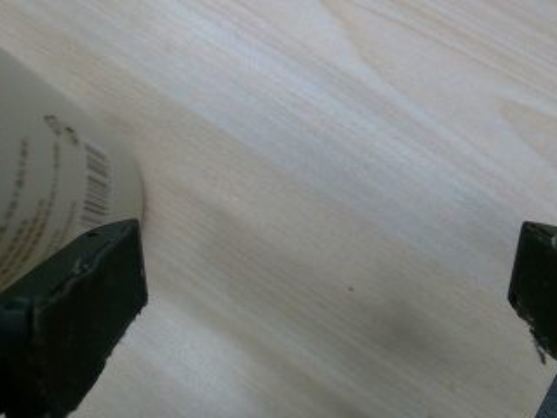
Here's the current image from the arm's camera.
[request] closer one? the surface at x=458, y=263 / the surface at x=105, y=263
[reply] surface at x=105, y=263
